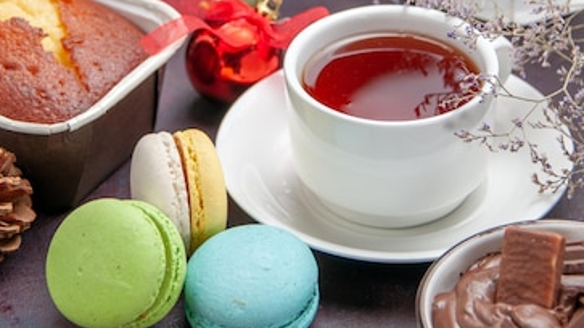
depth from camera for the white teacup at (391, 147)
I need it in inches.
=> The camera is 27.7 in from the white teacup at (391, 147).
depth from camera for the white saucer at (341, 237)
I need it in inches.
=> The camera is 28.8 in from the white saucer at (341, 237).
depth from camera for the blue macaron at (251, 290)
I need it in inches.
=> The camera is 26.9 in from the blue macaron at (251, 290).
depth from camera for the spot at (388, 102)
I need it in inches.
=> The camera is 28.8 in from the spot at (388, 102).
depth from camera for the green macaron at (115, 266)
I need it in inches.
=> The camera is 26.9 in from the green macaron at (115, 266).
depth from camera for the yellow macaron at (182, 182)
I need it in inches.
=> The camera is 28.6 in from the yellow macaron at (182, 182).
